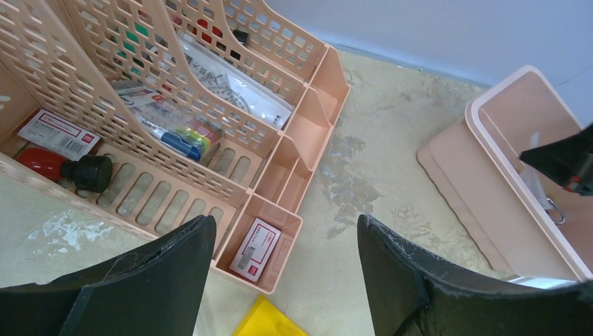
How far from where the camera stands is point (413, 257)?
0.295 ft

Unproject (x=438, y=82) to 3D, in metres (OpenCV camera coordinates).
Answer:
(0.277, -0.179, 0.602)

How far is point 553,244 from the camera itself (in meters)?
0.38

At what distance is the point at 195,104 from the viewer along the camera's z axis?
0.36 meters

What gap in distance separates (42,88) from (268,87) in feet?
0.80

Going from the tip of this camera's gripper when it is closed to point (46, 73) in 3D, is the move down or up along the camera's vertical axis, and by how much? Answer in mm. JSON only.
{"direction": "up", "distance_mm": 107}

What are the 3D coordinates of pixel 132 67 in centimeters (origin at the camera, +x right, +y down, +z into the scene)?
(-19.6, -12.0, 34.6)

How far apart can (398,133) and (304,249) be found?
0.27 m

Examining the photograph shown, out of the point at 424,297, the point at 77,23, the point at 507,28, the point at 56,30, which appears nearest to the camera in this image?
the point at 424,297

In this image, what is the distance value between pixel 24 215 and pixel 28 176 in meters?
0.14

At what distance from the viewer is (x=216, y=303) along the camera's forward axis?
34.9 cm

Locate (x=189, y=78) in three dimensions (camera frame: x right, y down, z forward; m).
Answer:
(-0.120, -0.100, 0.324)

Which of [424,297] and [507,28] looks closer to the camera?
[424,297]

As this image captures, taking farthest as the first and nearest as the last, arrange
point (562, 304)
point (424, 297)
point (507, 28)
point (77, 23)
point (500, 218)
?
point (507, 28), point (500, 218), point (77, 23), point (424, 297), point (562, 304)

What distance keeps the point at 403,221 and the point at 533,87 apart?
307 mm

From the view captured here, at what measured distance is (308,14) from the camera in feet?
1.65

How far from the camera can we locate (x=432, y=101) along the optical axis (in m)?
0.58

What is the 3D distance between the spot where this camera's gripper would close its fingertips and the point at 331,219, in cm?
29.2

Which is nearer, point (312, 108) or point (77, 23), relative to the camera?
point (77, 23)

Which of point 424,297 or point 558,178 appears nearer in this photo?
point 424,297

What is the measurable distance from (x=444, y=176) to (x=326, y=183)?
199mm

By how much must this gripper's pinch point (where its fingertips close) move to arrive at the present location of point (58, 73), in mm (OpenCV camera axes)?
(-186, -103, 88)

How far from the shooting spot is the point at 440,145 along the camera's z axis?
1.516ft

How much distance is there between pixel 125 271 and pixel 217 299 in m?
0.30

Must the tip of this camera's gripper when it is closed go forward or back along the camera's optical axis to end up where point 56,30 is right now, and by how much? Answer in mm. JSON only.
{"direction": "forward", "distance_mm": 36}

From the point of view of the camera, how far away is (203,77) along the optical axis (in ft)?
1.29

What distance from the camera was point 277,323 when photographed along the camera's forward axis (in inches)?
13.89
